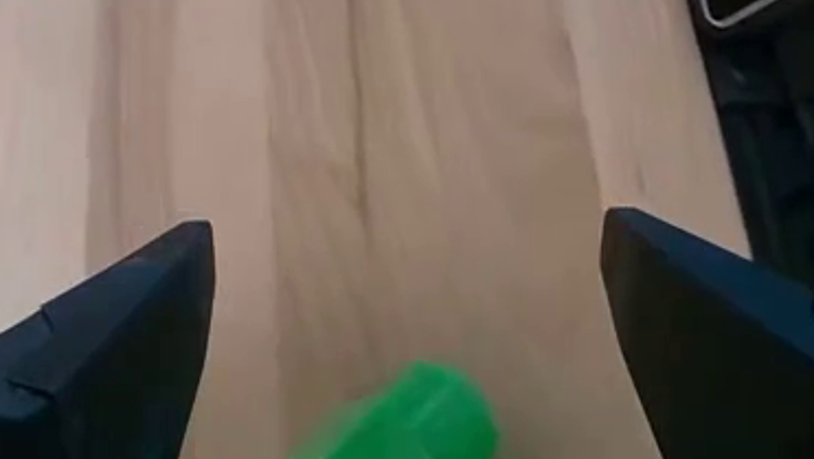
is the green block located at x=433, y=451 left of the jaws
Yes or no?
no

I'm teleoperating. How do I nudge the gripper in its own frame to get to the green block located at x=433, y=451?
right 1.1 cm, down 5.1 cm, forward 1.4 cm

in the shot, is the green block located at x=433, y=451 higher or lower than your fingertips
lower

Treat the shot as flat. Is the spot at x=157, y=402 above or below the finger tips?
below

